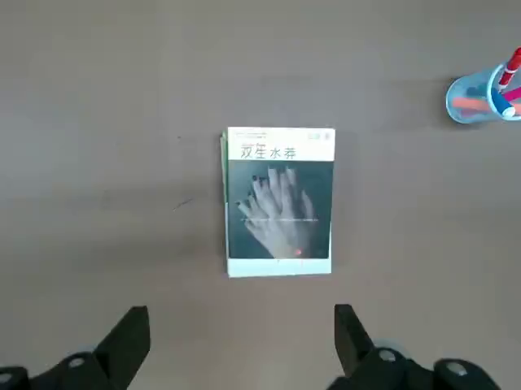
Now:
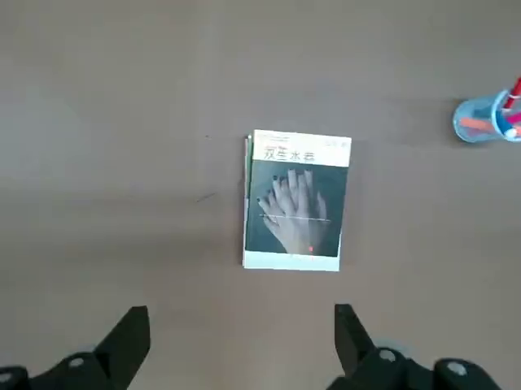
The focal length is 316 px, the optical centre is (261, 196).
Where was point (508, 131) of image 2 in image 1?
[506, 110]
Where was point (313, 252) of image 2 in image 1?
[302, 255]
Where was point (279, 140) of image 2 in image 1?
[256, 136]
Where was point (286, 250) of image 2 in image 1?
[272, 255]
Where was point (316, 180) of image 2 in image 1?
[299, 178]
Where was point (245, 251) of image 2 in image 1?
[229, 259]
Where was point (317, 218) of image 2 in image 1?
[303, 219]
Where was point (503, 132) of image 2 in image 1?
[500, 112]
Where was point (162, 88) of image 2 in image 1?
[125, 87]
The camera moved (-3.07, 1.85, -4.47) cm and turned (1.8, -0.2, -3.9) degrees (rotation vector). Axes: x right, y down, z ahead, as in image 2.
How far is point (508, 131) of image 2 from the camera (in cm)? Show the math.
In image 1: (506, 110)
Lens distortion: small
Corrected for the turn = (506, 110) rotated by (-1.8, 0.2, 3.9) degrees = (511, 137)
Parallax in y = 137 − 131 = 6 px, too small to triangulate
Depth by eye ≈ 51.1 cm
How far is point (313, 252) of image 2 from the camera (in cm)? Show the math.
In image 1: (302, 255)
Lens distortion: small
Corrected for the turn = (302, 255) rotated by (-1.8, 0.2, 3.9) degrees = (299, 268)
Parallax in y = 268 − 252 = 16 px
Pixels from centre = 268 − 196 = 72 px
Depth = (focal length × move down − pixels from centre × move ahead) ÷ parallax = (316 × 1.85 − 72 × (-4.47)) ÷ 16 = (584.6 − (-321.84)) ÷ 16 = 906.44 ÷ 16 = 56.7 cm
